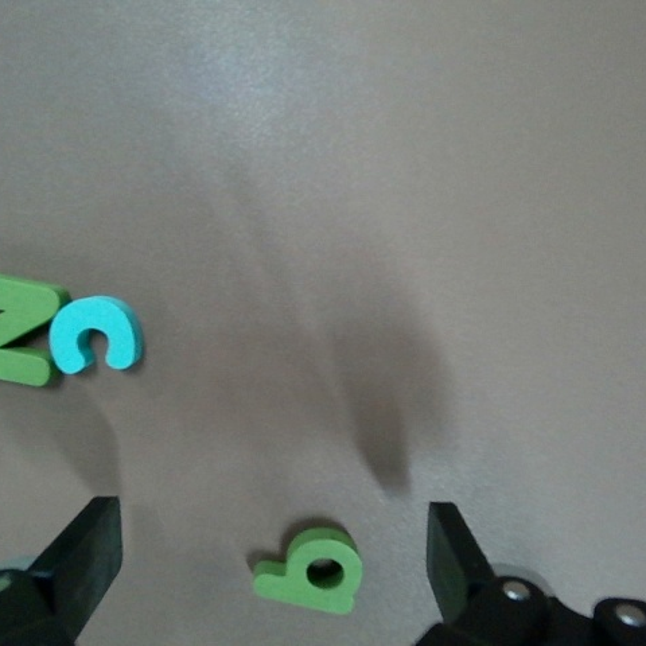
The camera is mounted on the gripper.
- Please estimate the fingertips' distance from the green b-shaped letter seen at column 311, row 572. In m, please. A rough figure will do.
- 0.02m
